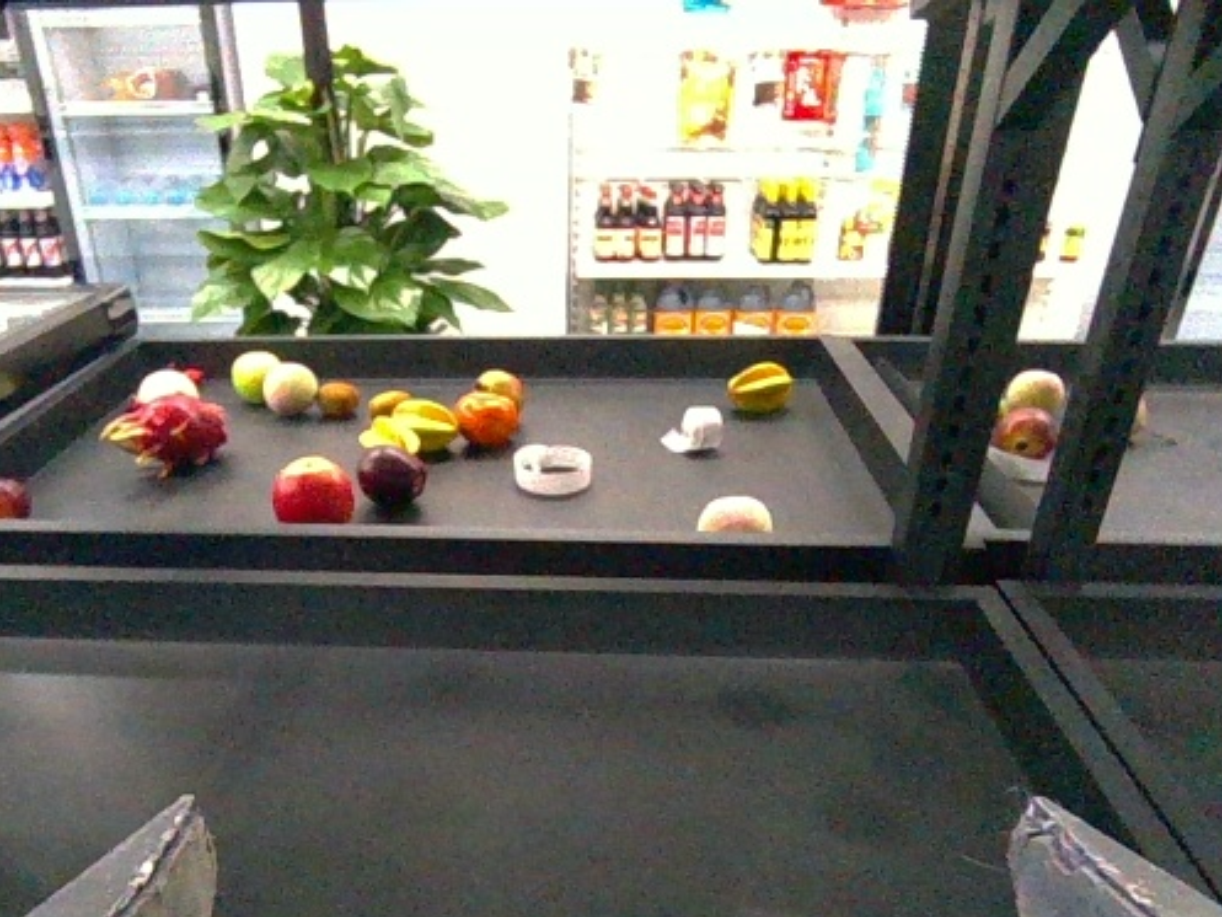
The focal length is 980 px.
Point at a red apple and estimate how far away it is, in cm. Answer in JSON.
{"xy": [315, 492], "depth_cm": 110.5}
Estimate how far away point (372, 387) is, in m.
1.59
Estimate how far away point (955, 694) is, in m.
0.85
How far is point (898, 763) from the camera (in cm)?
77.1
